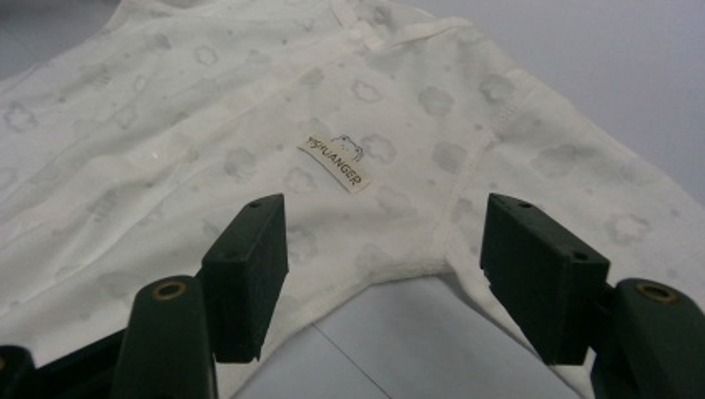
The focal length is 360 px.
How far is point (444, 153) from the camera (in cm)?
16.9
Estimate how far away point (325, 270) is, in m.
0.142
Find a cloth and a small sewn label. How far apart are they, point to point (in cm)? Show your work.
Cloth: pixel (157, 123), depth ≈ 18.1 cm
Small sewn label: pixel (326, 152), depth ≈ 17.2 cm
Difference in the image plane ≈ 8.8 cm
Depth difference = 18.1 - 17.2 = 0.9 cm
Straight-line distance = √(difference in the image plane² + depth difference²) = √(8.8² + 0.9²) = 8.8 cm
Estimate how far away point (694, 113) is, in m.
0.182
